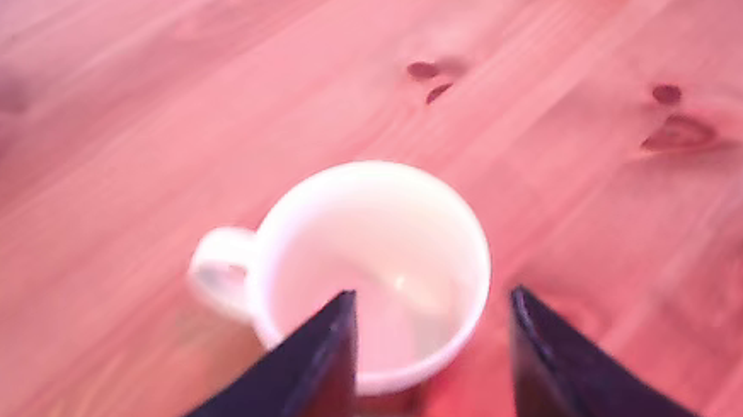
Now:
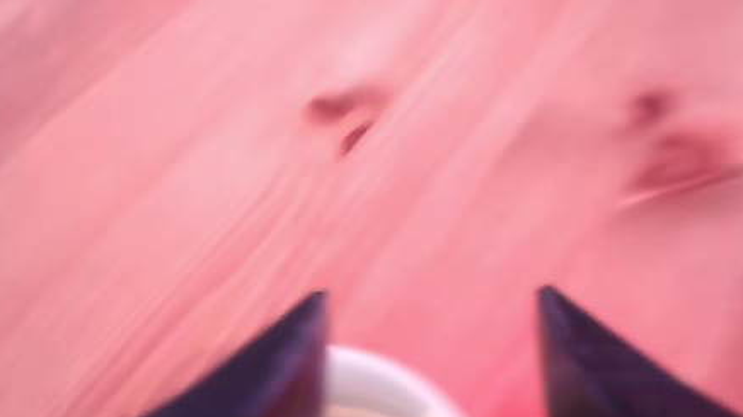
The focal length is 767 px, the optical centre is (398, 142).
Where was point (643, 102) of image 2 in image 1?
[663, 90]
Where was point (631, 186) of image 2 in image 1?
[645, 145]
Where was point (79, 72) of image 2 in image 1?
[257, 31]
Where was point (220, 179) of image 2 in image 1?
[343, 107]
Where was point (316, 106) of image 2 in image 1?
[413, 68]
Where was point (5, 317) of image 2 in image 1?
[196, 172]
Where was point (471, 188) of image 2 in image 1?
[520, 132]
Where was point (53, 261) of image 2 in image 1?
[229, 143]
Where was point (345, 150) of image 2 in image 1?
[430, 99]
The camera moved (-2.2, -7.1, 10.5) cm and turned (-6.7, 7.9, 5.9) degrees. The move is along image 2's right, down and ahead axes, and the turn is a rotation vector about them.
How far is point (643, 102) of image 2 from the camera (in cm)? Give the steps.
In image 1: (663, 90)
Lens distortion: small
Corrected for the turn = (663, 90) rotated by (6.7, -7.9, -5.9) degrees = (542, -19)
Parallax in y = -19 - 102 = -121 px
Pixels from centre = -19 - 142 = -161 px
Depth = (focal length × move down - pixels from centre × move ahead) / parallax = (767 × (-7.1) - (-161) × 10.5) / (-121) = (-5445.7 - (-1690.5)) / (-121) = -3755.2 / (-121) = 31.0 cm
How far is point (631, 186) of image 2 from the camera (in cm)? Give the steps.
In image 1: (645, 145)
Lens distortion: small
Corrected for the turn = (645, 145) rotated by (6.7, -7.9, -5.9) degrees = (529, 37)
Parallax in y = 37 - 186 = -149 px
Pixels from centre = 37 - 142 = -105 px
Depth = (focal length × move down - pixels from centre × move ahead) / parallax = (767 × (-7.1) - (-105) × 10.5) / (-149) = (-5445.7 - (-1102.5)) / (-149) = -4343.2 / (-149) = 29.1 cm
